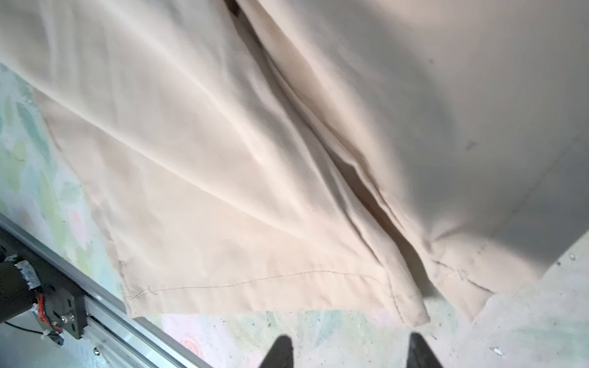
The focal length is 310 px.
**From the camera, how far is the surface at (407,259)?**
It's roughly 15.9 cm from the lens.

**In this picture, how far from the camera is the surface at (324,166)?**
Looks like 14.2 cm.

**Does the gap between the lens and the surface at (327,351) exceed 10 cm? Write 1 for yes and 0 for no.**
1

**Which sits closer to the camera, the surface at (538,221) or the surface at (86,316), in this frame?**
The surface at (538,221) is closest.

